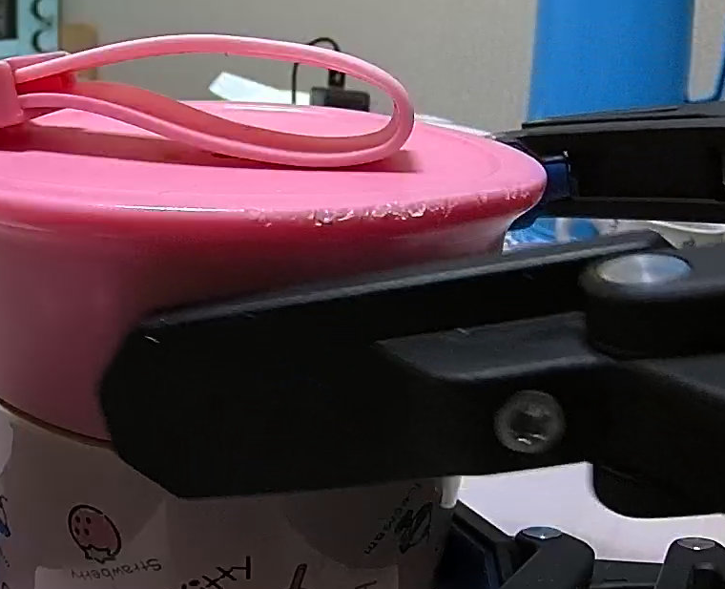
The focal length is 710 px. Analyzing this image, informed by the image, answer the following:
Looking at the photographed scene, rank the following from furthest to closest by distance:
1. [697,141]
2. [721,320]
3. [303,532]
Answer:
[697,141] > [303,532] > [721,320]

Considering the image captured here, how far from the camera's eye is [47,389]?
70 mm

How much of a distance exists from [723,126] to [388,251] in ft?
0.28

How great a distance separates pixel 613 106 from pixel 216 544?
469 mm

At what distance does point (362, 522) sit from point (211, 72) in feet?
3.75

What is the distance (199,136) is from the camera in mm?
83

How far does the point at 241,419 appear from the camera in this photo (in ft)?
0.21

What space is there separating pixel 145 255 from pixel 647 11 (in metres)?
0.48

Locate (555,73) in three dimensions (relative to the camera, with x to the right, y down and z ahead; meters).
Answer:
(0.144, -0.157, 0.487)

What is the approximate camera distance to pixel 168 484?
2.73 inches

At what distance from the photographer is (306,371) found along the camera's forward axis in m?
0.06

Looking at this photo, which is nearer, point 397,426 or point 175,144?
point 397,426

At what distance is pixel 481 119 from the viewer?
1.00 meters

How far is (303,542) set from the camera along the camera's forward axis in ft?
0.25

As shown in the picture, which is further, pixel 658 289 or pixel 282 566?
pixel 282 566

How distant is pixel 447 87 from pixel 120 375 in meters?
1.00

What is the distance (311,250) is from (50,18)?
1316mm

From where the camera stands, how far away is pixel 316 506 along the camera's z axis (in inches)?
2.97

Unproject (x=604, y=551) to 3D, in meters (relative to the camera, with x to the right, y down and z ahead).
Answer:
(0.088, 0.087, 0.230)

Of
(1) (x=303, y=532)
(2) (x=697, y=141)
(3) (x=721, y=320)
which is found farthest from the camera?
(2) (x=697, y=141)

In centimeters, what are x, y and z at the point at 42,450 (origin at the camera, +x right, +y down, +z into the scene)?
(-3.6, 1.8, 7.4)

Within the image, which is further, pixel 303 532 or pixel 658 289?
pixel 303 532

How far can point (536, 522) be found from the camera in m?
0.24
